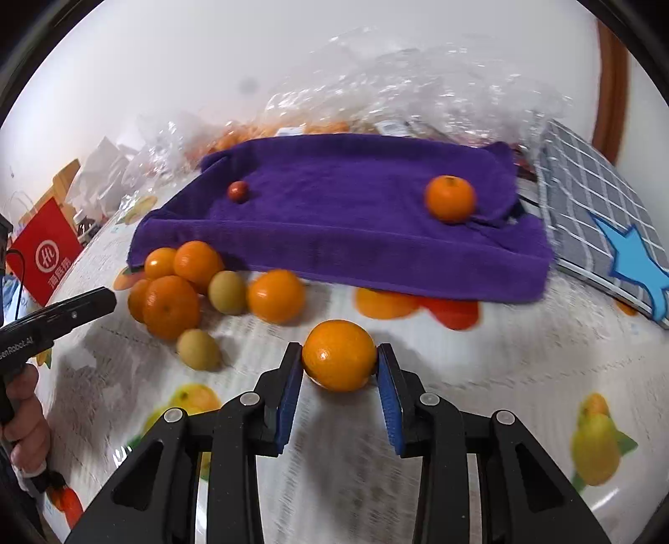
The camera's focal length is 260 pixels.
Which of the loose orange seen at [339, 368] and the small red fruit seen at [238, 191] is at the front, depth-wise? The loose orange.
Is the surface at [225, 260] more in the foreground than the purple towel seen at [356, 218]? Yes.
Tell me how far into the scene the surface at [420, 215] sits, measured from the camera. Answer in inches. ~8.0 inches.
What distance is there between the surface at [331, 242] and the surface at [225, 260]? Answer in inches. ~3.5 inches.
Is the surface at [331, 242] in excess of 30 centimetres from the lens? No.
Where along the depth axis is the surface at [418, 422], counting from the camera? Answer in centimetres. ~6.8 centimetres.
